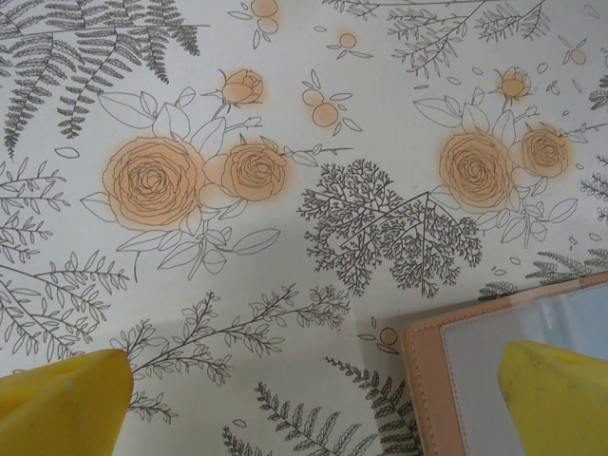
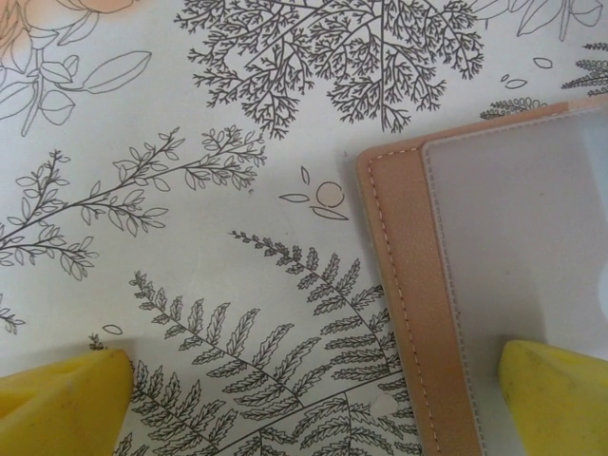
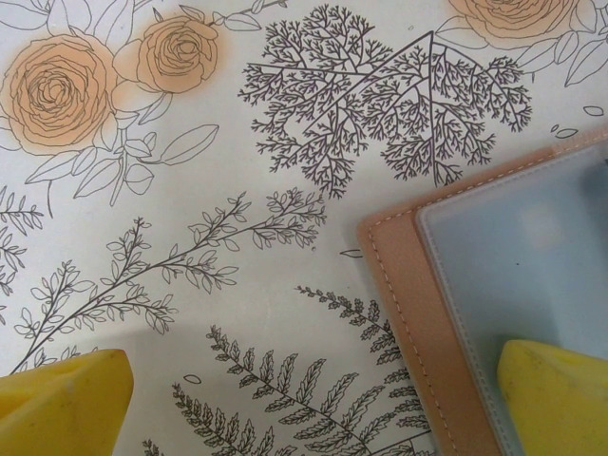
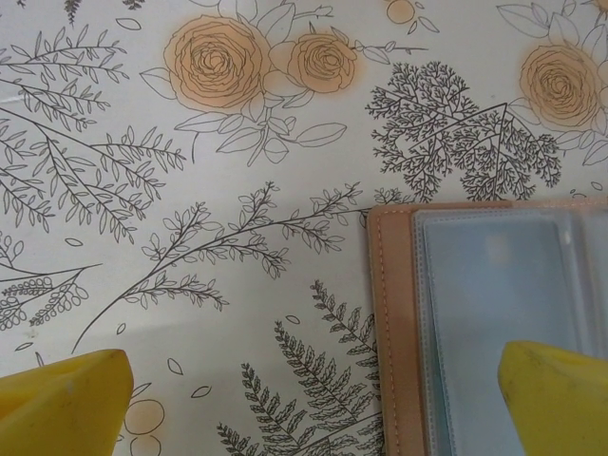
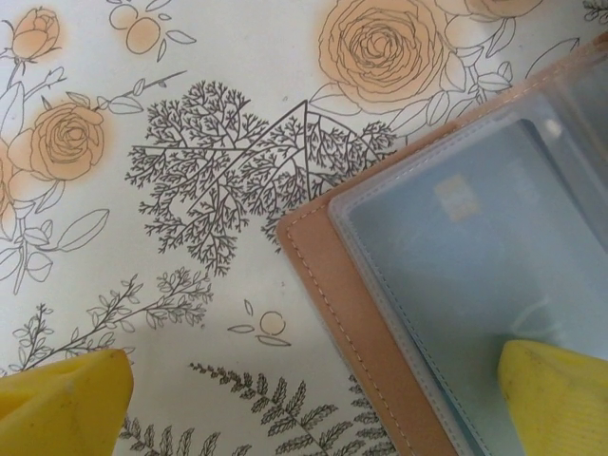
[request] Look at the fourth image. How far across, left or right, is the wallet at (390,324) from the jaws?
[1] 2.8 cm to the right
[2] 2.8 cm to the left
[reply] [1]
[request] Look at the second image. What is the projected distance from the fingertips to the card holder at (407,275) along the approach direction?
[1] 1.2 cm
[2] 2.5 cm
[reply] [1]
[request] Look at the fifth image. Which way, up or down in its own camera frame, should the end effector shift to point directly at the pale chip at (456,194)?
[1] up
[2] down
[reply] [1]
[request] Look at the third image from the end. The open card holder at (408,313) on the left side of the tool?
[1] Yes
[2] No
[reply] [2]
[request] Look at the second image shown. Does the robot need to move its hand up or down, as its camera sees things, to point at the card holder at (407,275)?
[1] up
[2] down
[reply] [1]
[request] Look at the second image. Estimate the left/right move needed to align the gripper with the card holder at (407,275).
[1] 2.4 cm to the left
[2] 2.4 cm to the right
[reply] [2]
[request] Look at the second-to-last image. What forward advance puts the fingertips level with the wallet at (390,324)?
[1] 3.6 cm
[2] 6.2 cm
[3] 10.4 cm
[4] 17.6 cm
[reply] [1]
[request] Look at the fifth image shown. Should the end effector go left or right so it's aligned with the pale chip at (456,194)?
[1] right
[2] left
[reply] [1]
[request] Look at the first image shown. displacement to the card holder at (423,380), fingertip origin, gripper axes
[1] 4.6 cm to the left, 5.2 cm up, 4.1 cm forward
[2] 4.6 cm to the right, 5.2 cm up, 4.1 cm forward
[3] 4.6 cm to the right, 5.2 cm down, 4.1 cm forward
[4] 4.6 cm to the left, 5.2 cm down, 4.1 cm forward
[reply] [3]
